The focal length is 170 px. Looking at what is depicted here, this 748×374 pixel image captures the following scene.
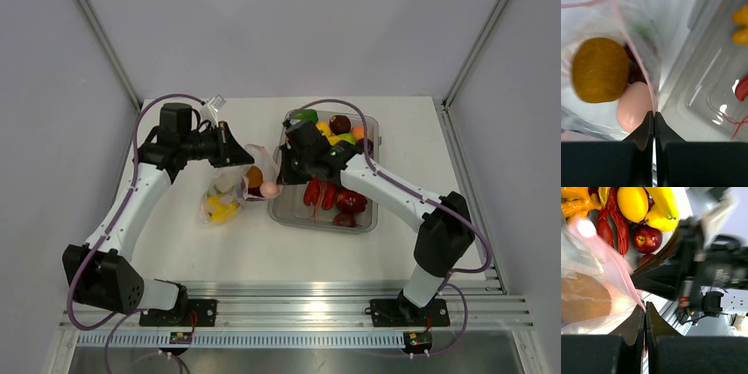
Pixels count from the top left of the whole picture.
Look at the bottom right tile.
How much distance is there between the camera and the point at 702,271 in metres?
0.195

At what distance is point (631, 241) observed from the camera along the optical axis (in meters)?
0.467

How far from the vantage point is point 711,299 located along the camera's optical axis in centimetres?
59.1

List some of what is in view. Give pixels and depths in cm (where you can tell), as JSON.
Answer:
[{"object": "banana", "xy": [659, 197], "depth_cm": 35.1}, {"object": "strip", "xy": [622, 273]}, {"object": "lemon", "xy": [632, 200], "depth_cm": 36.5}, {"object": "red apple", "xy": [647, 238], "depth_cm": 42.9}]

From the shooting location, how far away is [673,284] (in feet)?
0.768

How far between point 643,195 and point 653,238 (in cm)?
10.4

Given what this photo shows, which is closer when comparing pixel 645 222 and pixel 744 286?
pixel 744 286

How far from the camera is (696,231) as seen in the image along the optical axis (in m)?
0.188

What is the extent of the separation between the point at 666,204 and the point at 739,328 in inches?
36.21

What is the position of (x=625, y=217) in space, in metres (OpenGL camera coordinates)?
(-0.067, 0.146, -0.395)

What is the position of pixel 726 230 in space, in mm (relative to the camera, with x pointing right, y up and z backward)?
(319, 220, -768)

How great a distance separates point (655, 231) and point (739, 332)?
34.93 inches

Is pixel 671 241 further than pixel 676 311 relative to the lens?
No

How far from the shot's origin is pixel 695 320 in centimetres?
70.1

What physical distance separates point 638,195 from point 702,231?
0.779ft

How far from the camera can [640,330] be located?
0.084 metres

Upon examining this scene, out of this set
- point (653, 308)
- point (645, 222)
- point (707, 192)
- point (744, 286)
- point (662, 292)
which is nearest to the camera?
point (653, 308)

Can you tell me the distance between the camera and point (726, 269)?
7.81 inches
